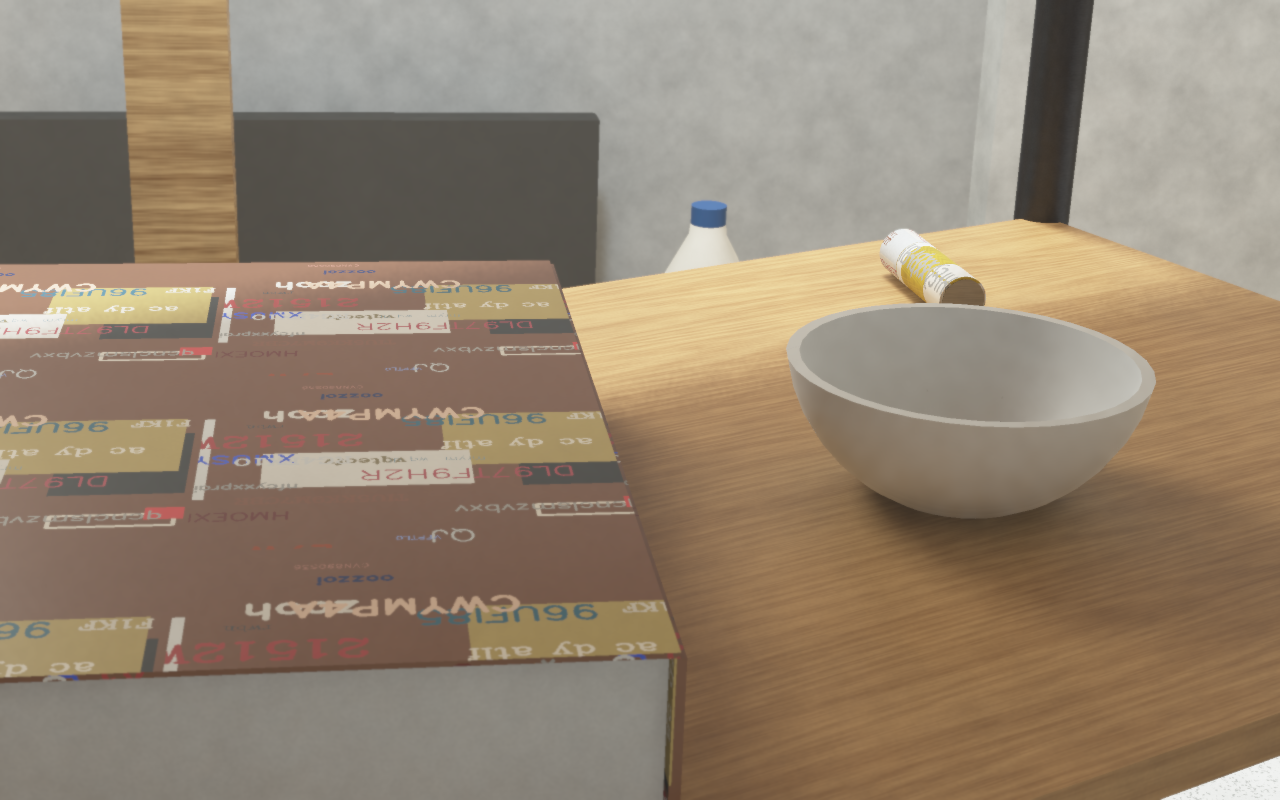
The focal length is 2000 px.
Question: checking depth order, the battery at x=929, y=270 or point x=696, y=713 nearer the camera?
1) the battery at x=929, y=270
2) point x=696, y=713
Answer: 2

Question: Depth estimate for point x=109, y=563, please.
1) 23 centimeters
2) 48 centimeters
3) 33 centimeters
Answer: 3

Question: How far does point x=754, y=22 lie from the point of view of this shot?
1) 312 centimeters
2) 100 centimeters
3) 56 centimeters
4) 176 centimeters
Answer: 1

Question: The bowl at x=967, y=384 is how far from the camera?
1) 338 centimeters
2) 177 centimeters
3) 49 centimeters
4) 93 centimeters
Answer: 3

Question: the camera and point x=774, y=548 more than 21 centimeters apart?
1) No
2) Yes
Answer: 2

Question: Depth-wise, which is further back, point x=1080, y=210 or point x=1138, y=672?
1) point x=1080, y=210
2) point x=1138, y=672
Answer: 1

